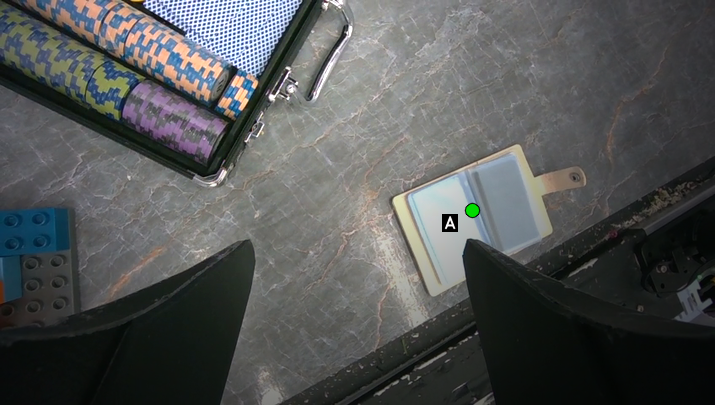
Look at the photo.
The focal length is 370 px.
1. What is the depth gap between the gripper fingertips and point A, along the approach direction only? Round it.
About 6 inches.
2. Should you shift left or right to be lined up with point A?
The answer is right.
